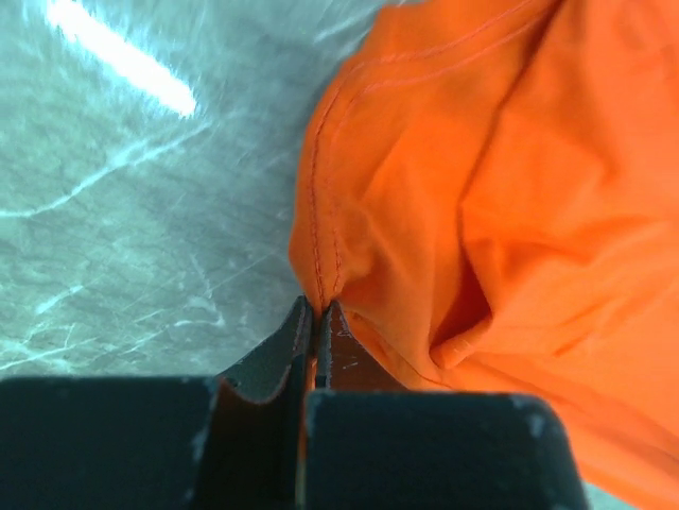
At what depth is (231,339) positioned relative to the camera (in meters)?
0.222

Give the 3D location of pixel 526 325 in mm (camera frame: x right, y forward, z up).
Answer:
(106, 232, -38)

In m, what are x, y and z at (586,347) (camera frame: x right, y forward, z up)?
(0.153, 0.253, -0.056)

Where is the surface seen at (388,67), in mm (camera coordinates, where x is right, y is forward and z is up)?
(19, 153, 71)

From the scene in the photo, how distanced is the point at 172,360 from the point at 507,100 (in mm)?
206

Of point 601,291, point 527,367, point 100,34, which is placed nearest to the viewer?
point 100,34

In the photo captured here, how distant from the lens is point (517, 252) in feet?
0.671

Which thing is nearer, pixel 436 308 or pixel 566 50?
pixel 566 50

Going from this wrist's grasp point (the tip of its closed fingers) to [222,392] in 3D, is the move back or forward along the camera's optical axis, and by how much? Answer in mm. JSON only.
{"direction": "back", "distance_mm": 111}

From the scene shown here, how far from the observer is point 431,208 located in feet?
0.606

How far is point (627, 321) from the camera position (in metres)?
0.251

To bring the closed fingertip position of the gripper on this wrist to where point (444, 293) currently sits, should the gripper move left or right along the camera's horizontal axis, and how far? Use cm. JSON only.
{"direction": "right", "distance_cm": 6.0}

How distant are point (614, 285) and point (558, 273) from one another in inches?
2.05

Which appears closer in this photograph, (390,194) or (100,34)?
(100,34)

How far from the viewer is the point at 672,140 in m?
0.185

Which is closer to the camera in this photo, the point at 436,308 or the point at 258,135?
the point at 258,135

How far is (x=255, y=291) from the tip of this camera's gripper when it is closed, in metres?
0.068

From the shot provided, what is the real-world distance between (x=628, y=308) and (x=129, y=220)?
27.5 centimetres

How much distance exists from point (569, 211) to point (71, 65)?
0.707 feet

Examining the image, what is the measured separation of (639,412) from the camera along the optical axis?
0.310 metres

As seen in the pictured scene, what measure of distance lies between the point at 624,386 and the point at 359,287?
23.1 cm

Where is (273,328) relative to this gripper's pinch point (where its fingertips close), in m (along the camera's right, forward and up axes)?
(-0.029, 0.074, -0.020)

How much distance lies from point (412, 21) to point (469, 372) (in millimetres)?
189

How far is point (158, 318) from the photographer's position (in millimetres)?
206

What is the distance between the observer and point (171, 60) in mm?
144

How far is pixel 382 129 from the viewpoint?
6.52 inches

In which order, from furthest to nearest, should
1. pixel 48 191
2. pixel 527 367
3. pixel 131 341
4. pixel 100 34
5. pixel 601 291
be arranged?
pixel 527 367 > pixel 601 291 > pixel 131 341 > pixel 48 191 > pixel 100 34
